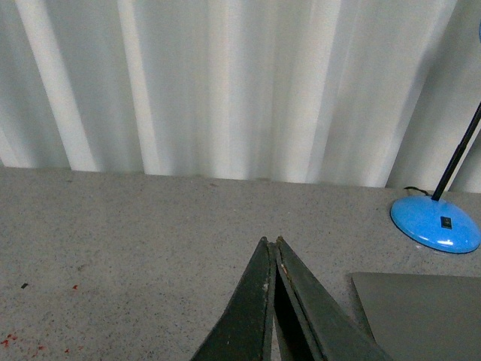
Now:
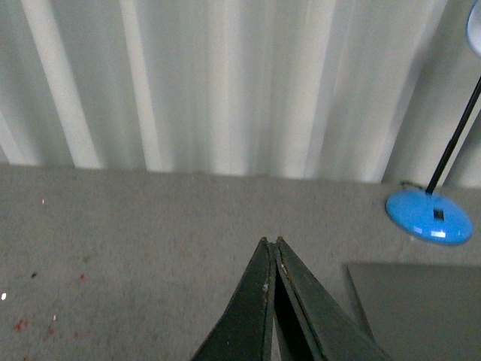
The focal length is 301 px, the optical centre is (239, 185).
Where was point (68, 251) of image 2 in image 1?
[61, 259]
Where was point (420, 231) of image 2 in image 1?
[427, 239]
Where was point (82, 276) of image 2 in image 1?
[75, 286]
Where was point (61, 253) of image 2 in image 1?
[54, 261]
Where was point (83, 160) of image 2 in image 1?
[79, 163]
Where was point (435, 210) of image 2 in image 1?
[442, 217]
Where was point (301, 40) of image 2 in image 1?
[304, 41]
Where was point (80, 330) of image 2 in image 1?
[72, 346]
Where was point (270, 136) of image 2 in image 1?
[271, 139]
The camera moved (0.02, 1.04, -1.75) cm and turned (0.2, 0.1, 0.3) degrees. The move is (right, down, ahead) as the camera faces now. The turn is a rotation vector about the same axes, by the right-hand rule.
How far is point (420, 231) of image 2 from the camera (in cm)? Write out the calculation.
In image 1: (427, 239)
Lens distortion: small
With the camera's turn undone = (427, 239) rotated by (-0.2, -0.1, -0.3) degrees = (427, 239)
Parallax in y = 239 - 231 = 8 px, too small to triangulate
Estimated depth ≈ 49.1 cm
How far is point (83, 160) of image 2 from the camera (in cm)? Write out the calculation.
In image 1: (79, 163)
Lens distortion: small
With the camera's turn undone = (79, 163) rotated by (-0.2, -0.1, -0.3) degrees = (78, 165)
Parallax in x = 78 - 83 = -5 px, too small to triangulate
Estimated depth ≈ 62.1 cm
